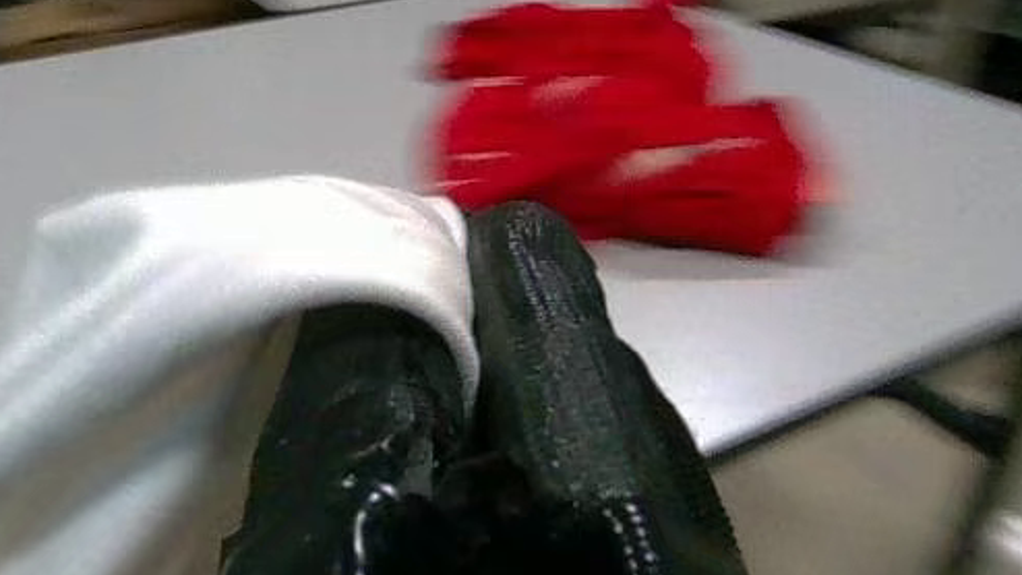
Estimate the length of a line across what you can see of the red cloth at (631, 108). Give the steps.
Real span: about 21.0 cm
Endpoints: (462, 91), (785, 125)
Span in the image = sqrt((785 - 462)^2 + (125 - 91)^2) = 325 px
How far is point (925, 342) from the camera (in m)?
0.388
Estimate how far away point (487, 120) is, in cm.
53.5
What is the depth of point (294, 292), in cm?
7.1
